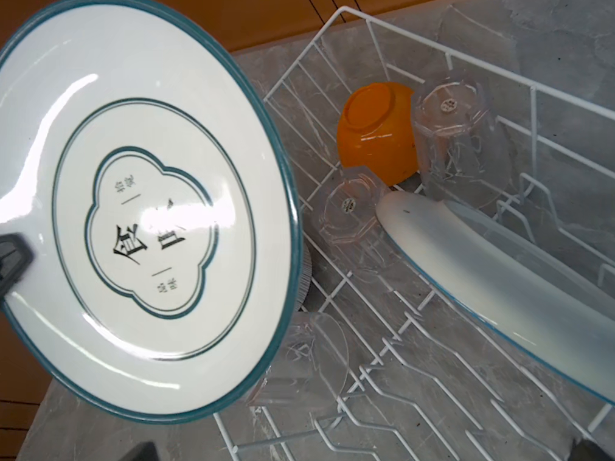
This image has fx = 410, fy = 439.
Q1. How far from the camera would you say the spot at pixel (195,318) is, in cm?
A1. 19.0cm

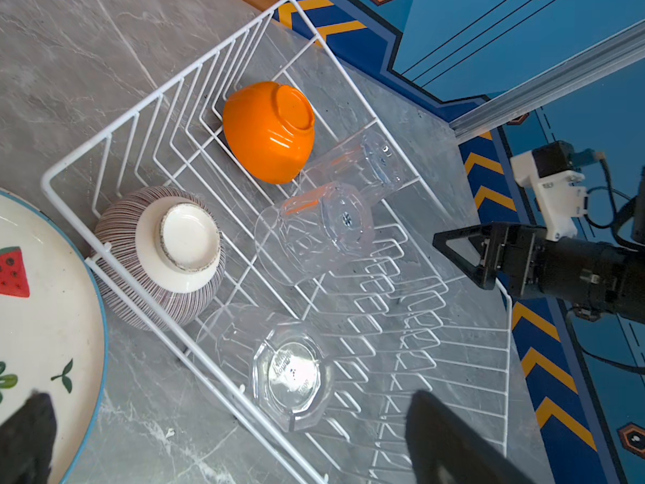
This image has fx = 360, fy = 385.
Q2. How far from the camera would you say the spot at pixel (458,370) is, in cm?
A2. 63.8cm

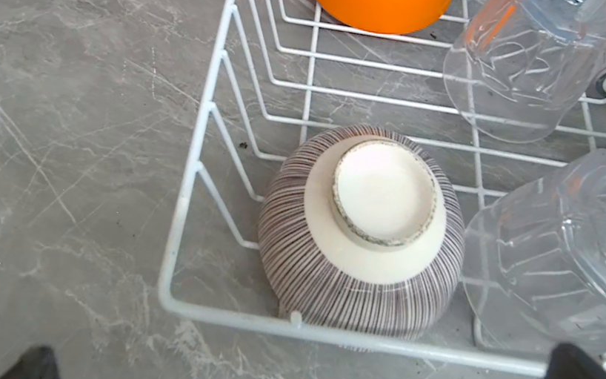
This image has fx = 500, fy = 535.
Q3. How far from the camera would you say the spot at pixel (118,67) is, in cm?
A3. 33.7cm

